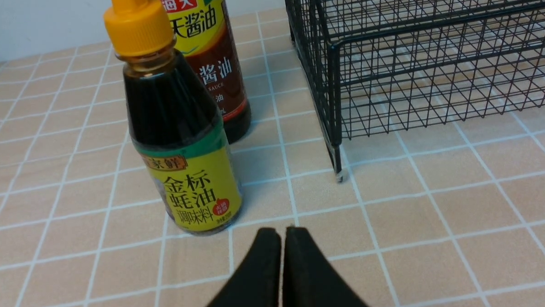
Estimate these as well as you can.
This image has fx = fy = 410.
What's the camera depth reading for point column 499, row 81? [centimetres] Round it. Tell me briefly.
Answer:
Estimated at 39 centimetres.
What's the length of the vector from point column 51, row 71 to the oyster sauce bottle at pixel column 180, row 140? [centimetres] Round it. Tell me briefly.
Answer:
About 37 centimetres, straight-line.
Estimate the real-world distance between point column 499, row 81 and point column 41, row 0. [centimetres] Round it. Tell me briefly.
Answer:
roughly 52 centimetres
Let me know the depth of the oyster sauce bottle at pixel column 180, row 140. [centimetres] Round it. Tell me briefly.
Answer:
Roughly 23 centimetres from the viewpoint.
Which is nearer in depth, point column 523, row 136 or point column 513, row 199? Tell me briefly.
Answer:
Point column 513, row 199 is nearer the lens.
